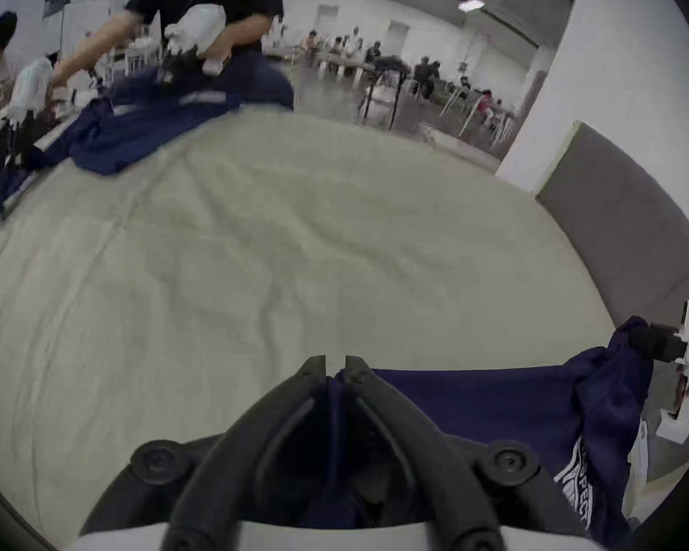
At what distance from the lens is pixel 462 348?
25.2 centimetres

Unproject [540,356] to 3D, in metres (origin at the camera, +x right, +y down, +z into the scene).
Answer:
(0.286, 0.123, 0.272)

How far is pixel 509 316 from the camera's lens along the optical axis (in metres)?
0.304

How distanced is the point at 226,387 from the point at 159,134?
540 mm

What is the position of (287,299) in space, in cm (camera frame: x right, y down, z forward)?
(-5.7, 2.5, 23.8)

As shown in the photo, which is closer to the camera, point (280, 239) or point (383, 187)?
point (280, 239)

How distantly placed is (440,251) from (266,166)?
31.3cm

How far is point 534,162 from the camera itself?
872mm

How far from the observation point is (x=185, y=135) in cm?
39.2

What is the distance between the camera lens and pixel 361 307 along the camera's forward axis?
0.255m

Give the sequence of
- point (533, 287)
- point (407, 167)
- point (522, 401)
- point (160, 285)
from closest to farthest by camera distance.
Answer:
point (522, 401) → point (160, 285) → point (533, 287) → point (407, 167)

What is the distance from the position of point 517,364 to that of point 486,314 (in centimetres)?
8.2

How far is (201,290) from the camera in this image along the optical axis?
21.7cm

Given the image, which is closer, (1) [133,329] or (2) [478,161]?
(1) [133,329]

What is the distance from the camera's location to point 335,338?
227 mm

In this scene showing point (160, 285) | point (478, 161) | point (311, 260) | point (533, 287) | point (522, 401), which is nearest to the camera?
point (522, 401)

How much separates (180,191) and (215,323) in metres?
0.222

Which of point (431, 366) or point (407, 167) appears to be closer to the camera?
point (431, 366)

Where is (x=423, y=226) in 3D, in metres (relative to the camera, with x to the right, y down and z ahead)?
(0.129, -0.078, 0.376)

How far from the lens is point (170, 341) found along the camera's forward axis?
17.9 centimetres

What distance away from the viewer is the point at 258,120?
0.510 metres

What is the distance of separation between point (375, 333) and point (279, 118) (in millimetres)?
605

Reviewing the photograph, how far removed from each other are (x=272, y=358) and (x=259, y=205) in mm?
206
